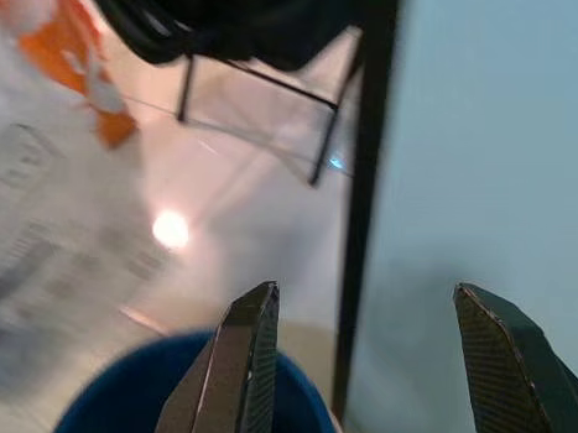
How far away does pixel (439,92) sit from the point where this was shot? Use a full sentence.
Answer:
The camera is separated from pixel (439,92) by 10.5 inches.
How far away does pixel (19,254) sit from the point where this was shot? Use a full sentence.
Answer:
The camera is separated from pixel (19,254) by 41.2 inches.
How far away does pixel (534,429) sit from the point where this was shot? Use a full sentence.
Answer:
The camera is separated from pixel (534,429) by 2.7 inches.
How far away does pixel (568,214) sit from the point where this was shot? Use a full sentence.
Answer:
The camera is separated from pixel (568,214) by 11.1 inches.
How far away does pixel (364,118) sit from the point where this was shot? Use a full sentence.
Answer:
The camera is separated from pixel (364,118) by 12.1 inches.
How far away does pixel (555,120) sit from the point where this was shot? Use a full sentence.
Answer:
The camera is separated from pixel (555,120) by 9.7 inches.
